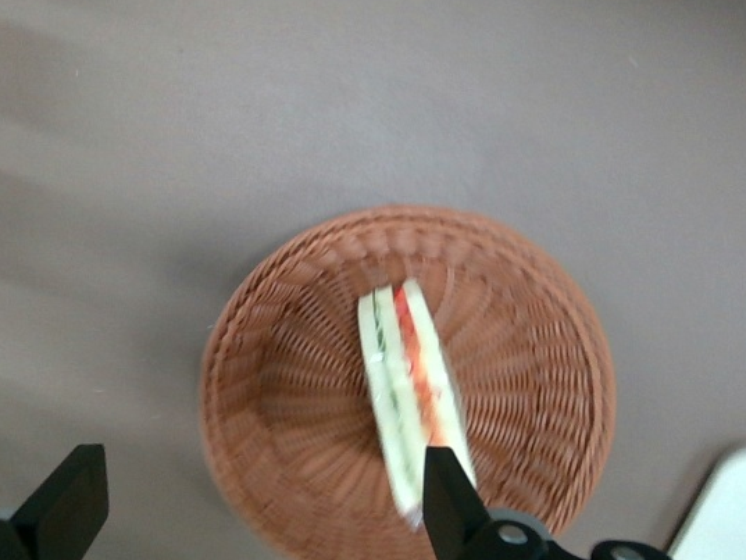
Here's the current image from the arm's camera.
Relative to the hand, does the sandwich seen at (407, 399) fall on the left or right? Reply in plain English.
For alignment with the sandwich seen at (407, 399), the direction of travel is right.
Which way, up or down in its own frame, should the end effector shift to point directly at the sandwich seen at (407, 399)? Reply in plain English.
In the gripper frame, the vertical direction toward the sandwich seen at (407, 399) is down.
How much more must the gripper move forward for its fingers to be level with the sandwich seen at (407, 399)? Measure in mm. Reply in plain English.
Counting only the direction the gripper points, the sandwich seen at (407, 399) is ahead of the jaw tips by 171 millimeters.
